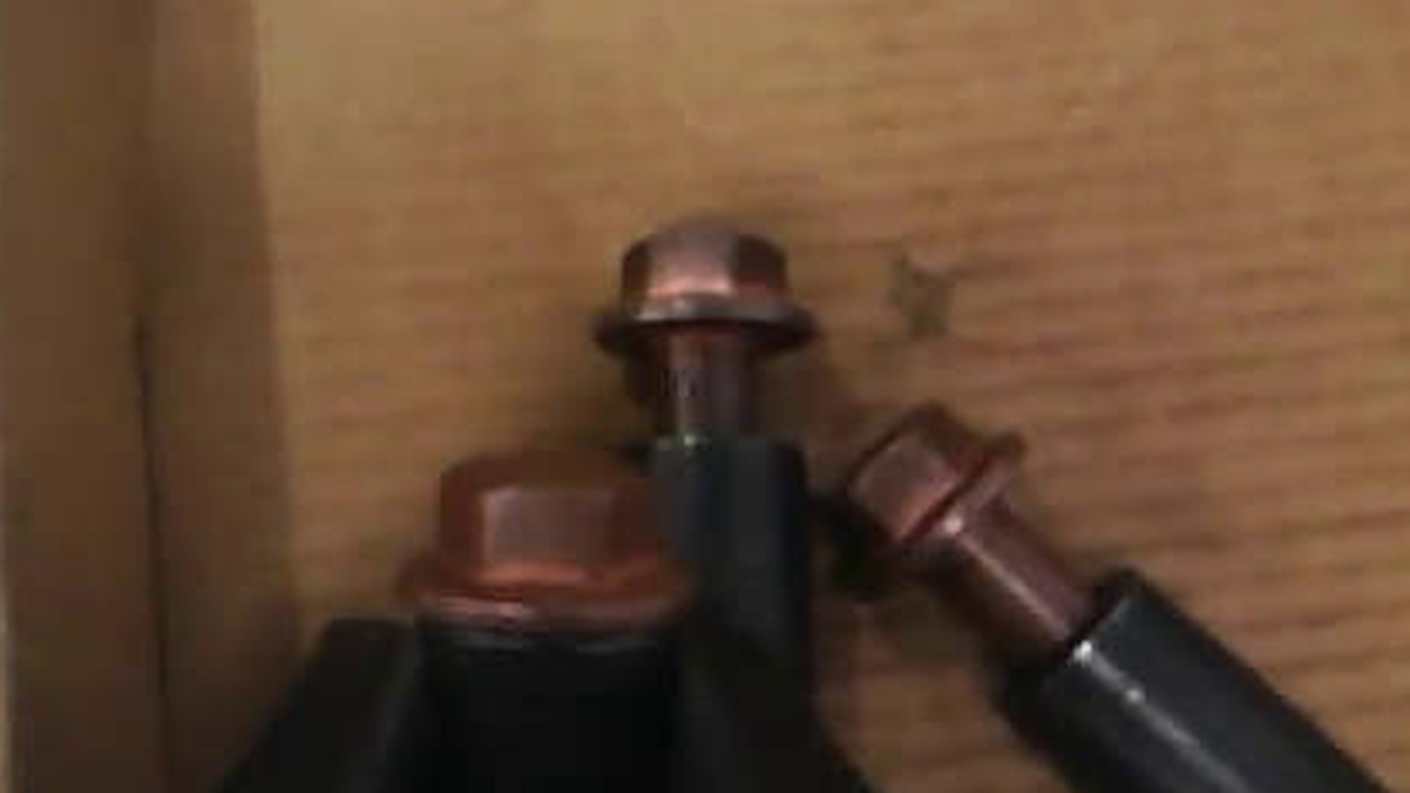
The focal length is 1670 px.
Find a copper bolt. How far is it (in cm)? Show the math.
Position in the image: (706, 310)
Endpoints: (647, 405), (754, 236)
Size in pixels = √((754 - 647)² + (405 - 236)²) = 200 px
Actual size ≈ 1.9 cm
Distance = focal length · actual size / size in pixels = 1670 · 1.9 / 200 = 15.9 cm
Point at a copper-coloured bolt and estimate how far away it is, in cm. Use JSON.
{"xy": [547, 540], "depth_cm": 10.8}
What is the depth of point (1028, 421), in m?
0.163
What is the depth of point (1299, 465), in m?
0.162
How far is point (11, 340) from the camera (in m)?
0.126
